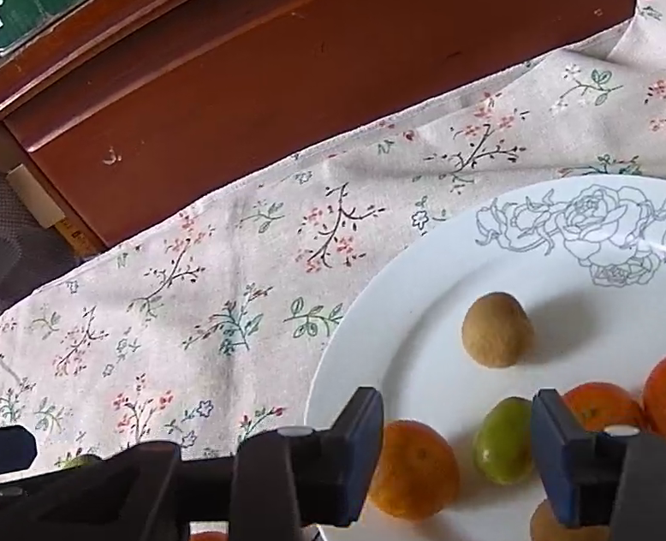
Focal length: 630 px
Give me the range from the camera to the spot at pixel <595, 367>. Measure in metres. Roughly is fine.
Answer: Depth: 0.22 metres.
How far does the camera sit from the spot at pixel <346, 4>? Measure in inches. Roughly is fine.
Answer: Maybe 13 inches.
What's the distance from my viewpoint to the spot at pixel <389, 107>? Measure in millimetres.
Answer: I'd estimate 372 millimetres.
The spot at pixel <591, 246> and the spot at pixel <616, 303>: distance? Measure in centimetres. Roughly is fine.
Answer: Estimated: 3 centimetres.
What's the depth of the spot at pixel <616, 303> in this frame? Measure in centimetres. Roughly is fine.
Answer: Somewhere near 23 centimetres.
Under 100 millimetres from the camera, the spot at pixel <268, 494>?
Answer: yes
